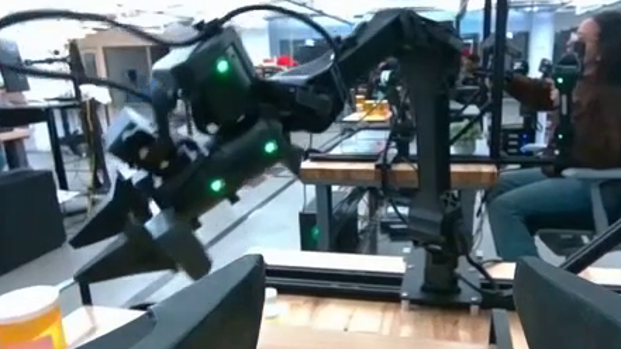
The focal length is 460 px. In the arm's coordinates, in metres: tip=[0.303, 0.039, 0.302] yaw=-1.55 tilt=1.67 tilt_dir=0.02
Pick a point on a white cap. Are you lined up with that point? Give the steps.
White cap: pixel (27, 301)
Where the gripper would land if it went straight down: below the picture
Offset right in the picture ≈ -0.253 m
Offset up in the picture ≈ 0.196 m
Picture right, in the arm's axes = (cos(yaw), sin(yaw)) = (cos(-1.55), sin(-1.55)) = (0.021, -1.000)
Picture up, in the arm's axes = (-sin(yaw), cos(yaw)) = (1.000, 0.021)
Move = offset right × picture right + offset up × picture up = -0.253 × (0.021, -1.000) + 0.196 × (1.000, 0.021) = (0.191, 0.257) m
Target = tip + move = (0.303, 0.039) + (0.191, 0.257) = (0.494, 0.296) m
Distance to move = √(0.191² + 0.257²) = 0.320 m
Lined up (within 0.02 m)? 0.320 ≥ 0.02, so no
